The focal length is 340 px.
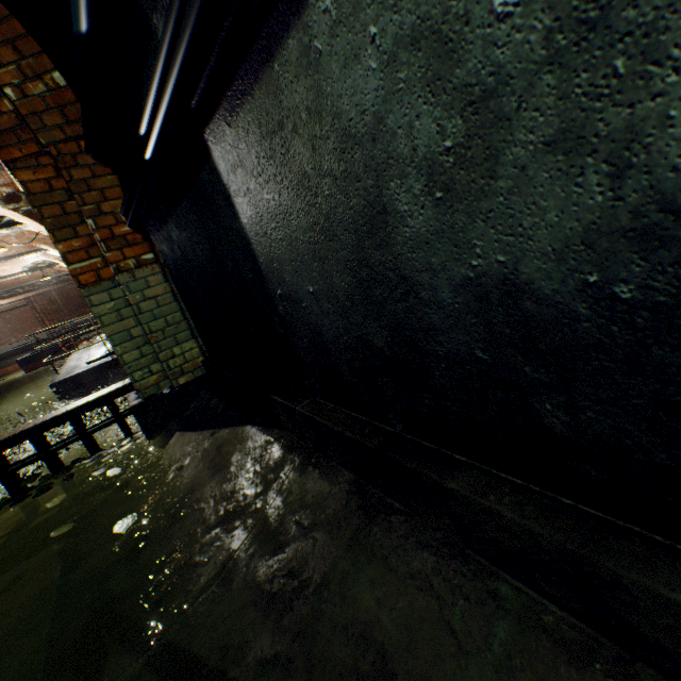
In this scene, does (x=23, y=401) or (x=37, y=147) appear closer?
(x=37, y=147)

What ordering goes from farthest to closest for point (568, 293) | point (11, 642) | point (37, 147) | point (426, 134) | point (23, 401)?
point (23, 401)
point (37, 147)
point (11, 642)
point (426, 134)
point (568, 293)

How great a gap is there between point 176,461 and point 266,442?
1.10m

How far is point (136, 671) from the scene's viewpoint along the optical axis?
130 cm

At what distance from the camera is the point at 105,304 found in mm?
2979

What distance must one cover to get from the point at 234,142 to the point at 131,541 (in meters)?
2.24

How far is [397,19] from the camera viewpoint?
23.7 inches

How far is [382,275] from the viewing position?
0.92 metres

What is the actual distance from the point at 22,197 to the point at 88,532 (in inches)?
411

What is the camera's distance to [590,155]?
481mm

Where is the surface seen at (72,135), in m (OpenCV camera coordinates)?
(-2.07, -1.58, 2.63)

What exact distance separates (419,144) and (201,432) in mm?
2600

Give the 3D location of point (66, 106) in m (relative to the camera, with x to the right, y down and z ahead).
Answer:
(-2.09, -1.78, 2.60)

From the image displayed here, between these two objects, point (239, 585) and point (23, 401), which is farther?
point (23, 401)

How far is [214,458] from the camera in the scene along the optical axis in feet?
7.46

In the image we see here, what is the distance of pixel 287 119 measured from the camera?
0.94 meters

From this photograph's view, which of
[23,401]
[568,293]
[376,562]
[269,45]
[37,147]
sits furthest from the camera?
[23,401]

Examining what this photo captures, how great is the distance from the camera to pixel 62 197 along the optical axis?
2.77 m

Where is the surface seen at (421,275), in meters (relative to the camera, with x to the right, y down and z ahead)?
(0.20, -0.16, 0.82)

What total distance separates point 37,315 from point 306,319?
124 ft

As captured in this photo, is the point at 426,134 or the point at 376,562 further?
the point at 376,562

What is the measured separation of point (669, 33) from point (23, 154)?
371 cm

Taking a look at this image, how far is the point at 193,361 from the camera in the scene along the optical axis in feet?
10.7
